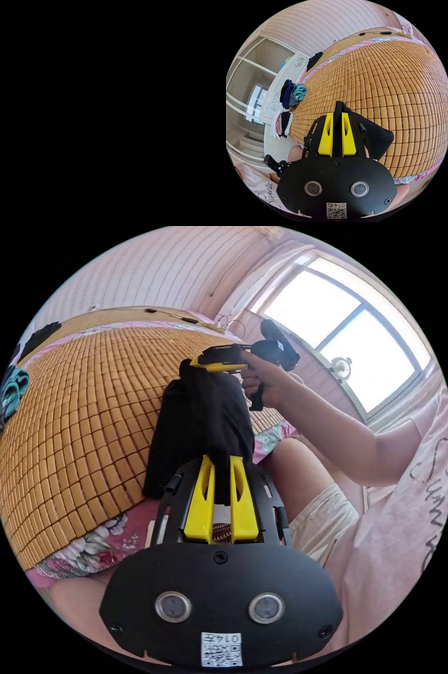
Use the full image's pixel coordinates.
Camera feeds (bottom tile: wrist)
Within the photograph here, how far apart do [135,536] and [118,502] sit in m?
0.052

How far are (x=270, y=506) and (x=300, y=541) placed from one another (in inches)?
7.97

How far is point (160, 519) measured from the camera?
64 millimetres

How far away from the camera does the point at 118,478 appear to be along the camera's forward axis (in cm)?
15.1

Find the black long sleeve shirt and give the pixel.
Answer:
(200,422)

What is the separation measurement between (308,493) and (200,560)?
282 millimetres

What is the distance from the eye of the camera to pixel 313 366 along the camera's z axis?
3.171 feet

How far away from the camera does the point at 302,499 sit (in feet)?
0.808

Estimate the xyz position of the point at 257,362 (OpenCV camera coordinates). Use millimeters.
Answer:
(48, -142, 171)

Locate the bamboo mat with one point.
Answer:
[70,412]

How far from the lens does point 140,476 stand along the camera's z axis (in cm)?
17.0

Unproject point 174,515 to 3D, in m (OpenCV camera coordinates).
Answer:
(-0.029, 0.034, 0.066)

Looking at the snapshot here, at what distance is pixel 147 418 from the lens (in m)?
0.216

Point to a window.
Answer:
[345, 324]

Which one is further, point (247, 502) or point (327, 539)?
point (327, 539)

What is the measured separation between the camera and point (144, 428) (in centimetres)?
20.5

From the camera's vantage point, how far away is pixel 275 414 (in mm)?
468

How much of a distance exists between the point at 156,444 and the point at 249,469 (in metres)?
0.163

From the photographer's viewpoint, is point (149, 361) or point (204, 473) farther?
point (149, 361)

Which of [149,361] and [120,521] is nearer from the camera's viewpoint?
[120,521]
